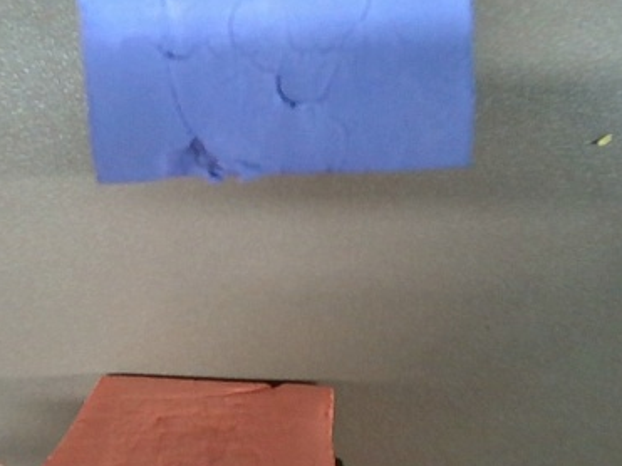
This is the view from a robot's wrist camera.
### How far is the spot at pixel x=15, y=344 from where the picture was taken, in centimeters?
16.7 centimeters

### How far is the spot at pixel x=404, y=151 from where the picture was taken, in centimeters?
11.0 centimeters

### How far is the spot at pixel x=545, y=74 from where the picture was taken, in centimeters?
16.4 centimeters

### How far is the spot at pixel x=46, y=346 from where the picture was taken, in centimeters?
16.8 centimeters

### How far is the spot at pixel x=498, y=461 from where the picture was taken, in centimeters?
18.5 centimeters

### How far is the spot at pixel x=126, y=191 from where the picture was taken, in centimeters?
16.2 centimeters

